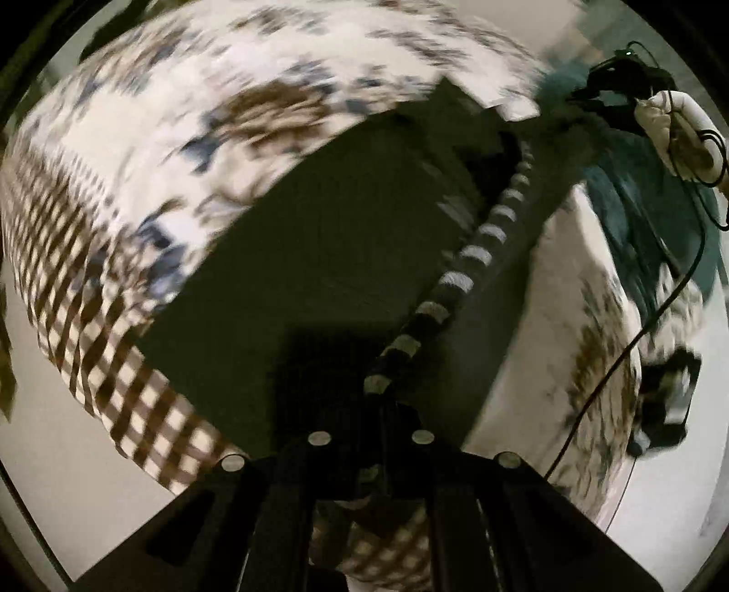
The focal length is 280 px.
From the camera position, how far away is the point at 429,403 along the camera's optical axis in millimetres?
219

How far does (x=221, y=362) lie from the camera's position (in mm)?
178

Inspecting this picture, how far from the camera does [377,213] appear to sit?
0.772 feet

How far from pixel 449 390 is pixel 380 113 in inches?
12.03

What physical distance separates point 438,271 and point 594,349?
29.5 centimetres

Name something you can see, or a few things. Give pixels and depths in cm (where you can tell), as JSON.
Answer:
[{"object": "dark striped garment", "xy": [346, 255], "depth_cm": 22.0}, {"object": "floral sheet", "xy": [283, 78], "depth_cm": 24.9}, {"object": "cable", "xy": [656, 314]}]

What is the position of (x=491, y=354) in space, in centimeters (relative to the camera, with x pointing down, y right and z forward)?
(4.4, 12.3, 24.8)

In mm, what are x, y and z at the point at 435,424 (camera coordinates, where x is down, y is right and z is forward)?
(98, 60, 218)

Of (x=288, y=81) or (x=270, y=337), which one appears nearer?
(x=270, y=337)

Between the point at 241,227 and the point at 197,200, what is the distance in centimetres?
5.1

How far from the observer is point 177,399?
16.2cm

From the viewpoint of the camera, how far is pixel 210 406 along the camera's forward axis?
0.556 feet

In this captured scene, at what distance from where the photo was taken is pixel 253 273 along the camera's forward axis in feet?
0.64

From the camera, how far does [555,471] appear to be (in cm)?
25.3

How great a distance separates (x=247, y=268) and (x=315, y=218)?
69 mm

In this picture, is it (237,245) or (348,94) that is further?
(348,94)

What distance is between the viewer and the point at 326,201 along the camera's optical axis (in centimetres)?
22.4

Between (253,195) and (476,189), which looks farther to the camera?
(476,189)
